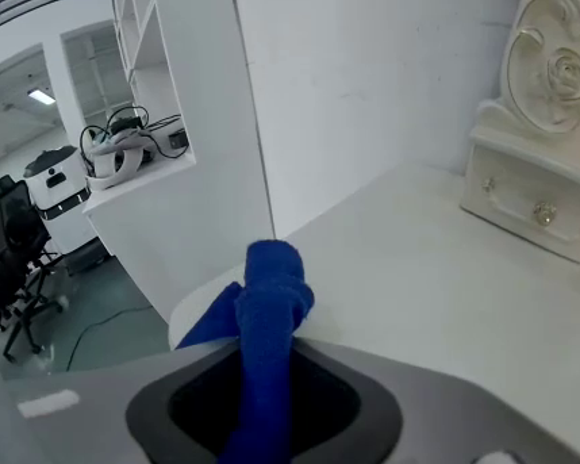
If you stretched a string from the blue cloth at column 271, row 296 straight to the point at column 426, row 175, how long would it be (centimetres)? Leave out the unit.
34.9
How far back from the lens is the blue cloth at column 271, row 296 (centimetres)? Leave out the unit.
8.9
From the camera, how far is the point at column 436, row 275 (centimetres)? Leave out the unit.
14.8
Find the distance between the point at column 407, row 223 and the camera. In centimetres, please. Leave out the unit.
20.6
